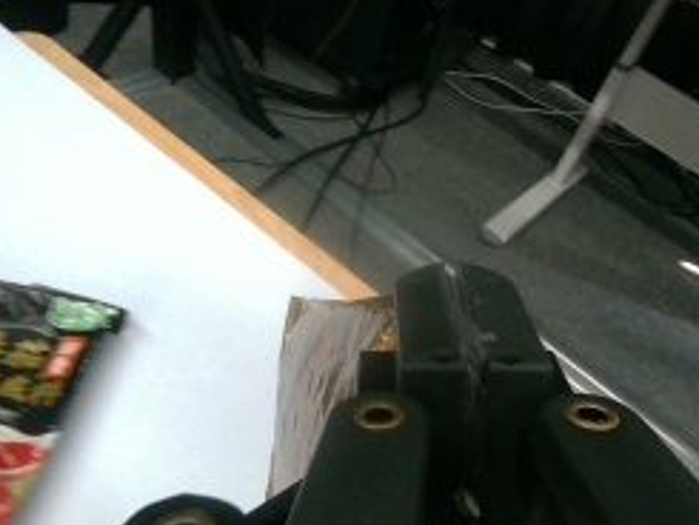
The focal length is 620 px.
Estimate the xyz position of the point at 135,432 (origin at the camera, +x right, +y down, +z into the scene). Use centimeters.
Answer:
(-13.5, 10.8, 39.8)

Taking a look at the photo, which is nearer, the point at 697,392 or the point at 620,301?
the point at 697,392

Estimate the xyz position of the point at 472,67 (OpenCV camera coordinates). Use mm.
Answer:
(427, -674, 2150)

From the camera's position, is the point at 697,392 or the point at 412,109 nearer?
the point at 697,392

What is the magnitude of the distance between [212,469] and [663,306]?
4.816ft

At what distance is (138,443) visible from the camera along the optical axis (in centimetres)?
39.3

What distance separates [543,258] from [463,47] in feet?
3.043

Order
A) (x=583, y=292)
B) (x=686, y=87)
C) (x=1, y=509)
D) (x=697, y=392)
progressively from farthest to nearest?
(x=686, y=87) → (x=583, y=292) → (x=697, y=392) → (x=1, y=509)

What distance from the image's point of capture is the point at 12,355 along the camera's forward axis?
1.313ft

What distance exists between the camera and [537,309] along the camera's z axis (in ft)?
4.780

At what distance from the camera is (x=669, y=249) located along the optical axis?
1711 millimetres

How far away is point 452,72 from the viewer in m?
2.113

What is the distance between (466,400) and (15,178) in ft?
1.754

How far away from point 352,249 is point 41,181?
0.983 metres

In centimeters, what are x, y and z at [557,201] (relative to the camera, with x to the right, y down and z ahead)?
(59.7, -17.5, 174.9)

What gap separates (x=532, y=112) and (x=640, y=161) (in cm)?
38.8

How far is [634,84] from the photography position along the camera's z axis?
1.518 metres

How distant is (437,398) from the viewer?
0.256 ft

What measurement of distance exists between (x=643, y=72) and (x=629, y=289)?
0.540 meters

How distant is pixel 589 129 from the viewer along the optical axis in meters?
1.631

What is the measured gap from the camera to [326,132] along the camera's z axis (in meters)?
1.749

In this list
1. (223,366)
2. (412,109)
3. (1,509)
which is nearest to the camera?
(1,509)

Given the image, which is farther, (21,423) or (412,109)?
(412,109)
